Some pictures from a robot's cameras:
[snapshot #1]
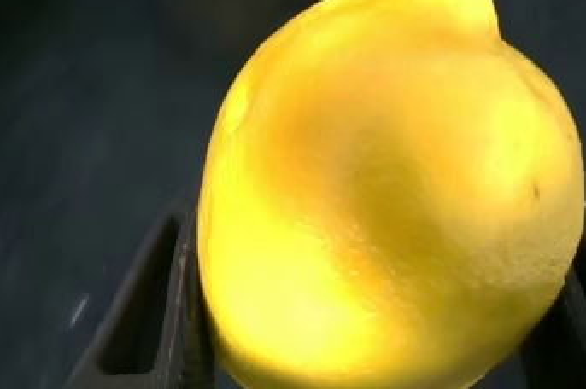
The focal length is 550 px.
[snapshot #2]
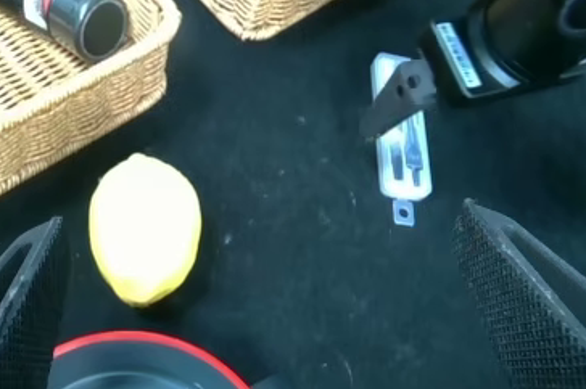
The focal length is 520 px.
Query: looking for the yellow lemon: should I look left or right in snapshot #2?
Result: left
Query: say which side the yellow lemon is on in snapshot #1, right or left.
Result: right
